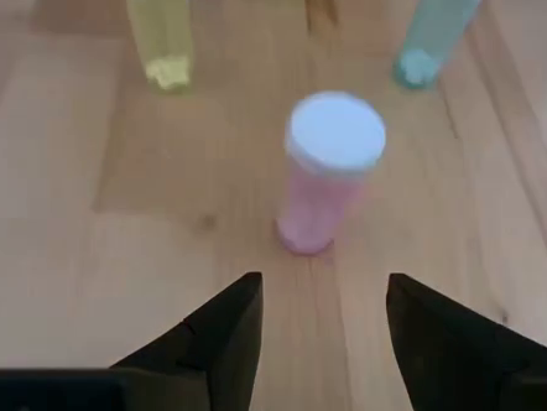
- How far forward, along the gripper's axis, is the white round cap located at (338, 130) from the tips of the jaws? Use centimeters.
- Approximately 1.3 cm.
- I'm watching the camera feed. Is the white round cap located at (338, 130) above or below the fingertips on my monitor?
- Above.
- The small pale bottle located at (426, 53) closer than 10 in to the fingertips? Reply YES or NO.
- YES.
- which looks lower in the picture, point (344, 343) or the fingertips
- Point (344, 343).
